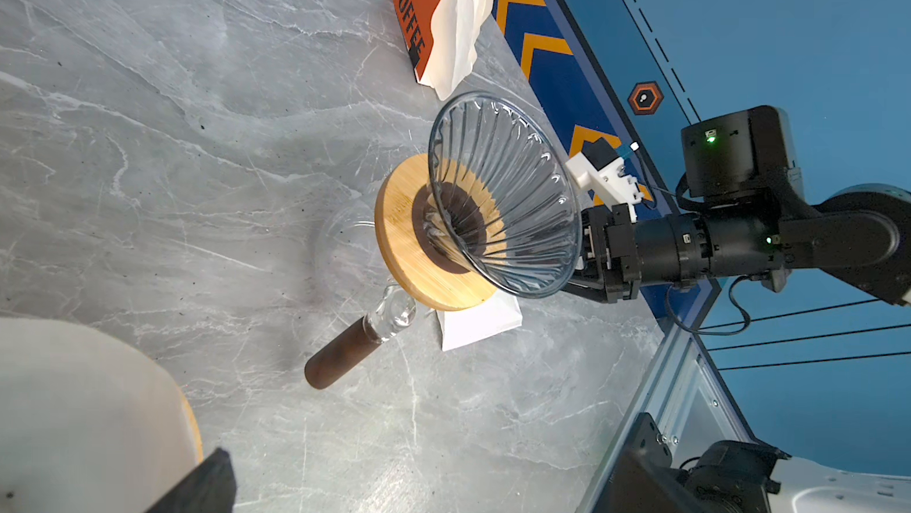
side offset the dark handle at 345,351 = Left 1.9 inches
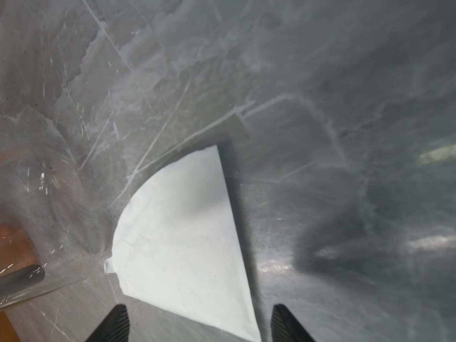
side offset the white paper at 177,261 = Left 0.6 inches
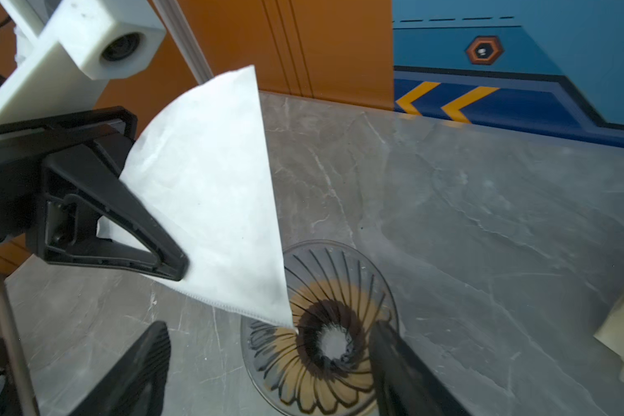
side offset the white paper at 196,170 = Left 1.3 inches
